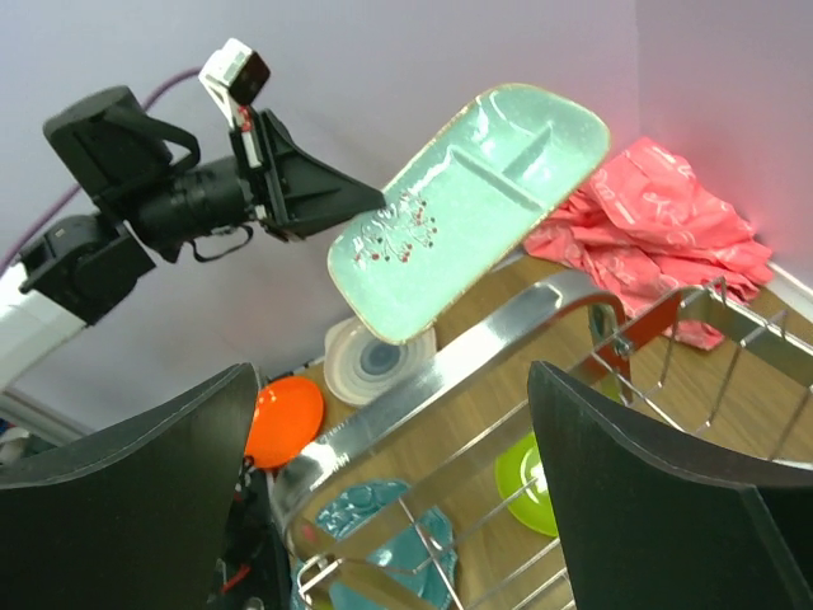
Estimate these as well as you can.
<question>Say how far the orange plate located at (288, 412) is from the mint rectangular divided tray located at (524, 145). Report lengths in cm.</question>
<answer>The straight-line distance between the orange plate located at (288, 412) and the mint rectangular divided tray located at (524, 145) is 55.7 cm.</answer>
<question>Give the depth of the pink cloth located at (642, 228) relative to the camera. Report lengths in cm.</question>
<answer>The pink cloth located at (642, 228) lies at roughly 62.2 cm from the camera.</answer>
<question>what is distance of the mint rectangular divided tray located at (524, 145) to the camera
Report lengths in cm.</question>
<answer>Along the camera's viewing axis, the mint rectangular divided tray located at (524, 145) is 38.3 cm out.</answer>
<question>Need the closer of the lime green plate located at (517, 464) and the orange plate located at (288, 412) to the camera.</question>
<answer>From the camera's viewpoint, the closer of the lime green plate located at (517, 464) and the orange plate located at (288, 412) is the lime green plate.</answer>
